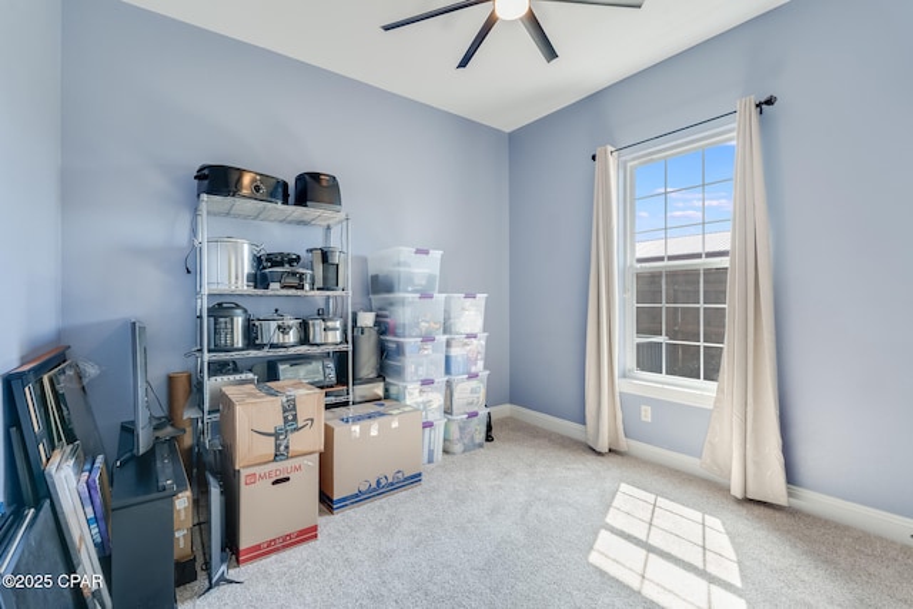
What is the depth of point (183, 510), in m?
1.692
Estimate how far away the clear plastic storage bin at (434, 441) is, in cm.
301.6
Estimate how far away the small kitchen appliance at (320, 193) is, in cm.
267.6
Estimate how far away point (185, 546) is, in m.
1.708
